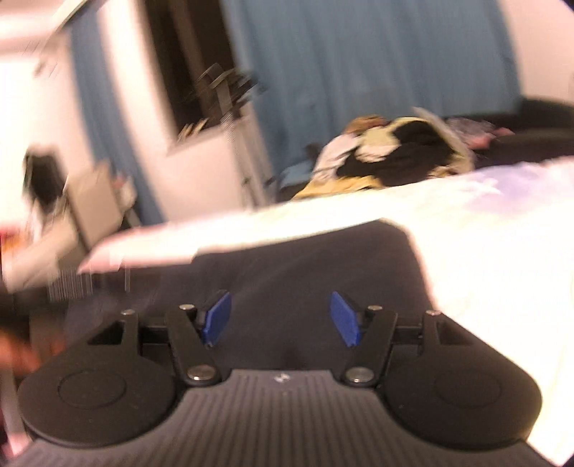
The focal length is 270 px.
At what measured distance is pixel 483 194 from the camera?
39.5 centimetres

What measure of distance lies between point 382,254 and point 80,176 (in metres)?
1.347

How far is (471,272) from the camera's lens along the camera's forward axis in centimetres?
26.4

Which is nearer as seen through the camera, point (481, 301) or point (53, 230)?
point (481, 301)

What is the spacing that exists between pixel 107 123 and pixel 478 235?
2.199m

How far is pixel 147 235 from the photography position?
0.664 m

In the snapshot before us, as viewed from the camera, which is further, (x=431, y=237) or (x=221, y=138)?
(x=221, y=138)

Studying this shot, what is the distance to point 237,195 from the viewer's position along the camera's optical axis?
1751 millimetres

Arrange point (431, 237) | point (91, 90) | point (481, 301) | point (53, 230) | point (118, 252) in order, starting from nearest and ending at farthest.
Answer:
point (481, 301)
point (431, 237)
point (118, 252)
point (53, 230)
point (91, 90)

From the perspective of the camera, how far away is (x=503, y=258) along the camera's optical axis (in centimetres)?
25.8

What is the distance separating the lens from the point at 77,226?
3.288ft

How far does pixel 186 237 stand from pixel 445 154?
1007mm

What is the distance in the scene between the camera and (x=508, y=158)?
64.4 cm

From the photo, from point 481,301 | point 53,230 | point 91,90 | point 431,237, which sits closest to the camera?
point 481,301

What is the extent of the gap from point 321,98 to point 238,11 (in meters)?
0.707

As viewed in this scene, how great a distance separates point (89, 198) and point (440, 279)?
4.643 feet

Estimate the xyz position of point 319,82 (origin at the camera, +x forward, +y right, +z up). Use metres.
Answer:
(1.277, 0.193, 0.811)

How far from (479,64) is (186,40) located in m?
1.875

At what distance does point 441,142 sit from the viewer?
934 millimetres

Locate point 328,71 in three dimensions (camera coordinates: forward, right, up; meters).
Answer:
(1.239, 0.244, 0.867)

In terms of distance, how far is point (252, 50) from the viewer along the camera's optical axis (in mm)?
1211

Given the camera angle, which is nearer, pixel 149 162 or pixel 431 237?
pixel 431 237

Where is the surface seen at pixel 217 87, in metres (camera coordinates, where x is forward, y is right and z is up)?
(1.101, -0.310, 0.680)
